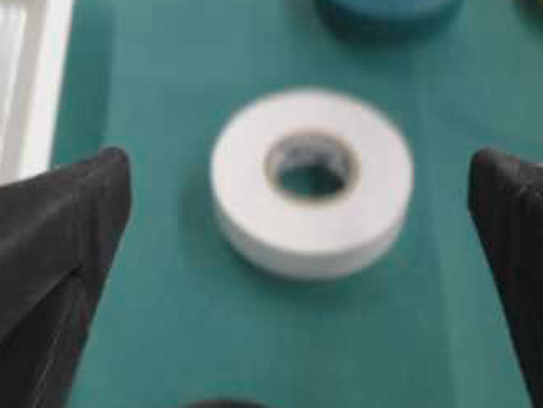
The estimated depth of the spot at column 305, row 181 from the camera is 16.3 inches.
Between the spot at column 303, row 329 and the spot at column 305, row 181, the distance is 2.6 inches.
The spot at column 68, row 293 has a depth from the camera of 5.6 inches.
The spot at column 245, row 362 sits 14.5 inches from the camera.
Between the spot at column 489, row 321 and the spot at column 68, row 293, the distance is 10.4 inches.
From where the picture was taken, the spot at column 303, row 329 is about 14.9 inches away.
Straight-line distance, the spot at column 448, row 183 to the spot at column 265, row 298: 3.6 inches.
